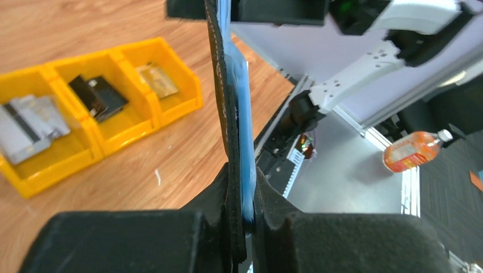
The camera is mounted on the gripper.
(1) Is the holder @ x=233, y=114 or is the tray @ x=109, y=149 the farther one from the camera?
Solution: The tray.
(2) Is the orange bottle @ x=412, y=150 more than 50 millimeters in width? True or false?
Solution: True.
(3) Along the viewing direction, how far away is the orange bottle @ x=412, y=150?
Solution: About 778 millimeters.
